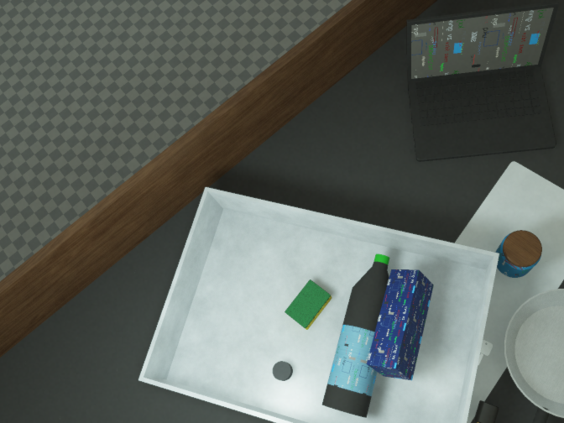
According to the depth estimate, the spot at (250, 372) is 120.8 cm from the camera.
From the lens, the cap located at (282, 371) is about 117.2 cm away.
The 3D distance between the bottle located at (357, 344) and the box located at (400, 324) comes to 9.5 cm.
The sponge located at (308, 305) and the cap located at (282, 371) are 14.1 cm apart.
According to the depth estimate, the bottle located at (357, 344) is 109.8 cm from the camera.
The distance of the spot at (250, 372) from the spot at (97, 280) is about 41.1 cm.
